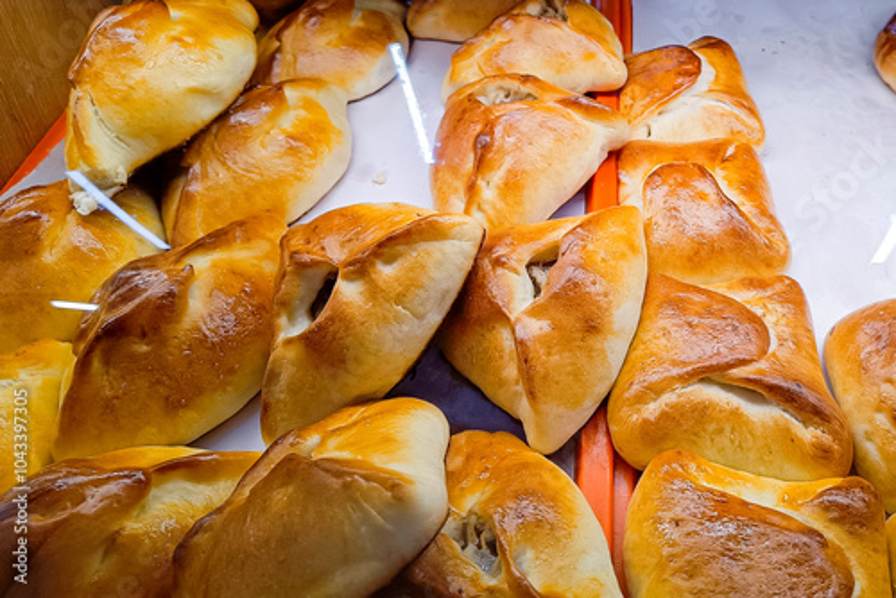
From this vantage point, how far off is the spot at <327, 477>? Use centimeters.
around 37 cm
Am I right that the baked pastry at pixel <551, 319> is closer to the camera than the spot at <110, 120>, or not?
yes
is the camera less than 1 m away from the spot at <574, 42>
yes
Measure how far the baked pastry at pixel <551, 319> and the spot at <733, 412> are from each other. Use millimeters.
around 87 mm
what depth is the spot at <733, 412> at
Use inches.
around 16 in
